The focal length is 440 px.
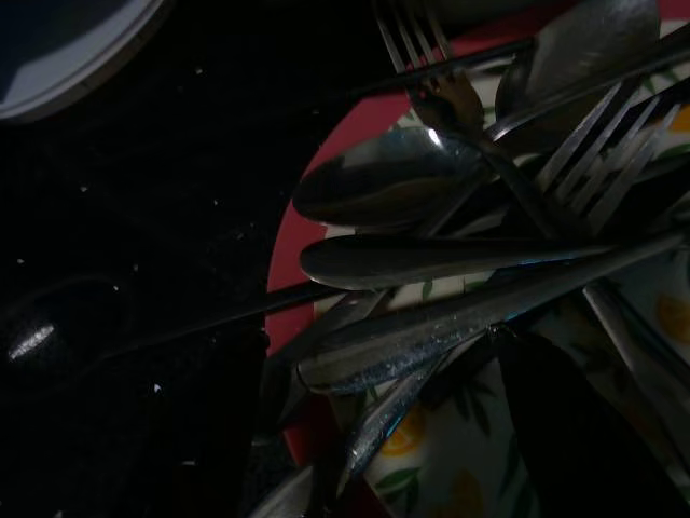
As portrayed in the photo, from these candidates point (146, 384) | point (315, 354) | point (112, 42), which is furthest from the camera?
point (112, 42)

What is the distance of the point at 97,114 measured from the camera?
0.270 m

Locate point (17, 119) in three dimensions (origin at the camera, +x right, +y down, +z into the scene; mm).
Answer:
(-223, -94, 289)

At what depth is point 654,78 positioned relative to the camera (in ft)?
0.449

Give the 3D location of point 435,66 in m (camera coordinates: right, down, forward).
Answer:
(0.031, -0.073, 0.164)

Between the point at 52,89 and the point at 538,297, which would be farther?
the point at 52,89

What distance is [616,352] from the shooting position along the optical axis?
118mm

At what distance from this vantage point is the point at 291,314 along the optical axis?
143 mm

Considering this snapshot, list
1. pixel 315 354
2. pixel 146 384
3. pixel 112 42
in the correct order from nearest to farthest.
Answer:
pixel 315 354 < pixel 146 384 < pixel 112 42

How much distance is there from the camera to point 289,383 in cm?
13.0

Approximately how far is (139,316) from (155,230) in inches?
1.70

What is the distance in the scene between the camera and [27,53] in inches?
11.11

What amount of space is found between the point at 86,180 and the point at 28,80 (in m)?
0.098

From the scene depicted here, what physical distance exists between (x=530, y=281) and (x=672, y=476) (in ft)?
0.184

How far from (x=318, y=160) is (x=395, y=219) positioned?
0.138 ft

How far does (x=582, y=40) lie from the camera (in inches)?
5.86

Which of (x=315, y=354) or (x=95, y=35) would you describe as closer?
(x=315, y=354)

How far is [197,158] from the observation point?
8.75 inches

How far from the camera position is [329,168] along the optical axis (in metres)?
0.159

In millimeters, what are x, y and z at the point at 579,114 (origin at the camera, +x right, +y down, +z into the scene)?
(74, -47, 142)

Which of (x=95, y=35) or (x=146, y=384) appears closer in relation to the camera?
(x=146, y=384)

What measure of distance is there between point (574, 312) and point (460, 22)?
120 millimetres

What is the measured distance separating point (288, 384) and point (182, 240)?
4.16 inches
